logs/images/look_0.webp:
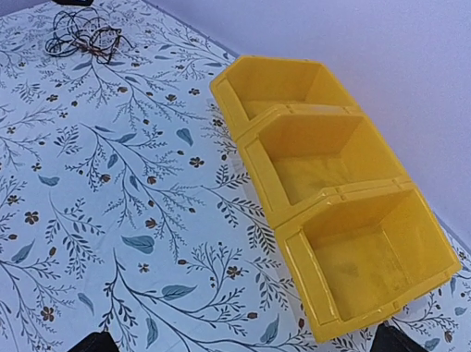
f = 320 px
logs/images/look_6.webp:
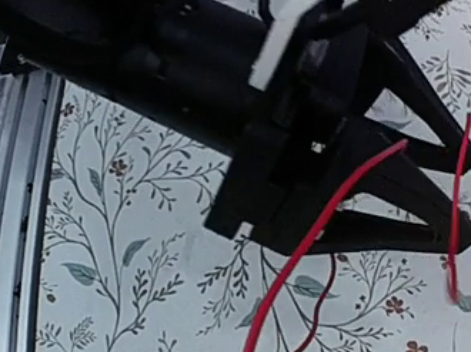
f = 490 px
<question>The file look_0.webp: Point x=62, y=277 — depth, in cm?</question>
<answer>25.1 cm</answer>
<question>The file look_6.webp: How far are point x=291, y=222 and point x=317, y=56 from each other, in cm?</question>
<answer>6.1 cm</answer>
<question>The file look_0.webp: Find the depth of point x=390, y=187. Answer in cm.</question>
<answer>31.5 cm</answer>
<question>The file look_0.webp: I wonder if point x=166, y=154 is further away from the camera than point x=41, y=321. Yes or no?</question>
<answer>yes</answer>
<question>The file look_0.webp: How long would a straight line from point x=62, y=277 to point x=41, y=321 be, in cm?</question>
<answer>4.7 cm</answer>
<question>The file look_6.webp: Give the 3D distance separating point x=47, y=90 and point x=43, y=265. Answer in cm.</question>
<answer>18.8 cm</answer>
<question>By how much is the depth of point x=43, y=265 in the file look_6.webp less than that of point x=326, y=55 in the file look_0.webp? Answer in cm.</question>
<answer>10.5 cm</answer>
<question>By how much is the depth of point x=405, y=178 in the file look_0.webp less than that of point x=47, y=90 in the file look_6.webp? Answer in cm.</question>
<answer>12.7 cm</answer>
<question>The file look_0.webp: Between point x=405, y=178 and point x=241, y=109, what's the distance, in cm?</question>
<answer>21.8 cm</answer>
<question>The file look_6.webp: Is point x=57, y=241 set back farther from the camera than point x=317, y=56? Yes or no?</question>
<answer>yes</answer>
